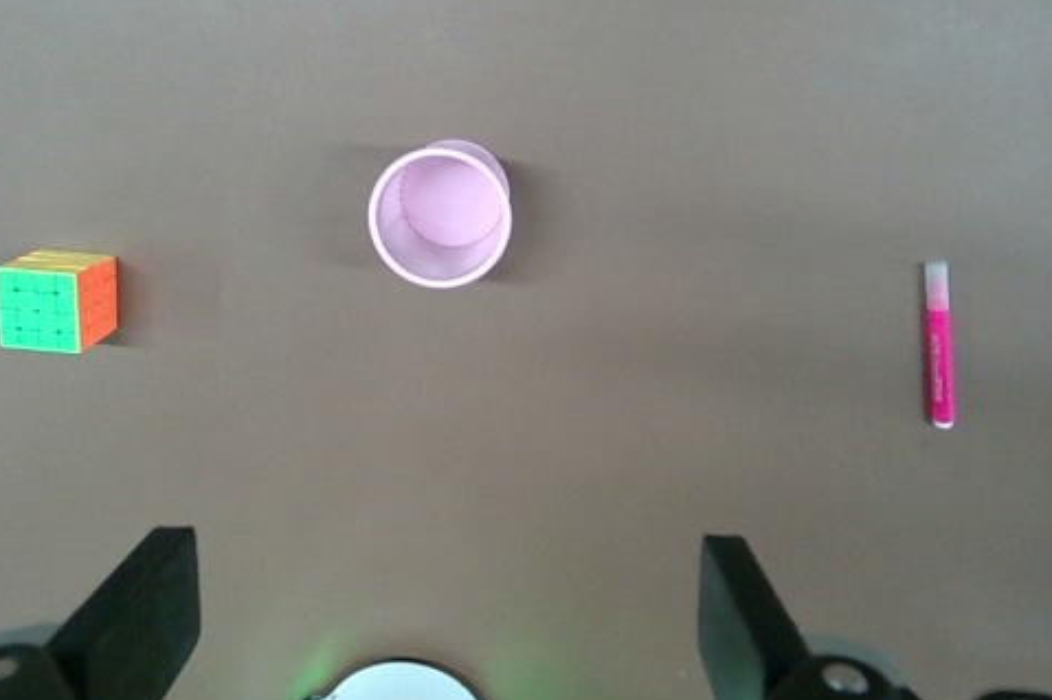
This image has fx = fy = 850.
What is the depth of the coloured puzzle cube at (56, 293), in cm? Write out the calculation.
Real size ≈ 7.6 cm
Edges: (56, 251), (56, 352)
Apparent size = 352 − 251 = 101 px
Distance = focal length × real size / apparent size = 850 × 7.6 / 101 = 64.0 cm
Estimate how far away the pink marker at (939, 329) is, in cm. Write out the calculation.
Real size ≈ 12.8 cm
Edges: (938, 262), (941, 426)
Apparent size = √((941 − 938)² + (426 − 262)²) = 164 px
Distance = focal length × real size / apparent size = 850 × 12.8 / 164 = 66.3 cm
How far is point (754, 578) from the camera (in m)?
0.13
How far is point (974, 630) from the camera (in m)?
0.70
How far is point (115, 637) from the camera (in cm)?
11.9
